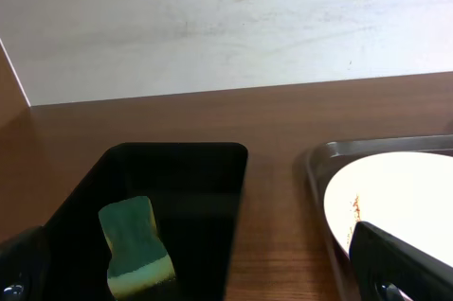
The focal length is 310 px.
What lateral offset separates the white plate near (429, 196) from the gripper's fingertips?
Options: right: 22.9cm | left: 22.9cm
-> right: 22.9cm
How far left or right of the fingertips is the sponge near (140, 267)?
Options: left: 5.1cm | right: 5.1cm
-> left: 5.1cm
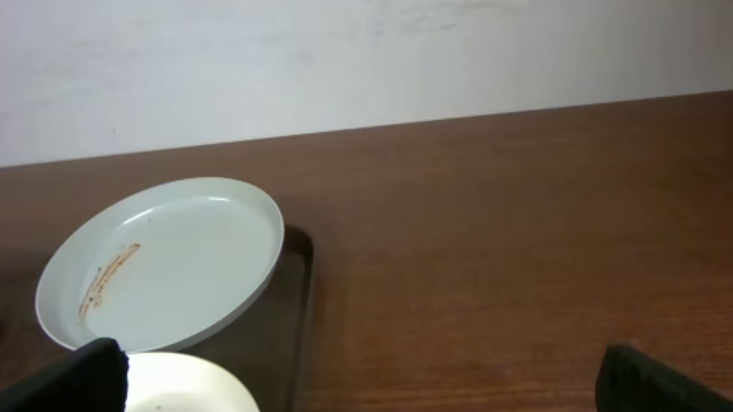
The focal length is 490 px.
What lateral offset separates the white plate near (156, 273) from the gripper's fingertips?
Options: left: 16.5cm | right: 16.5cm
-> left: 16.5cm
How far left or right of the fingertips is the tray near (261, 346)?
Options: right: 6.6cm | left: 6.6cm
-> left: 6.6cm
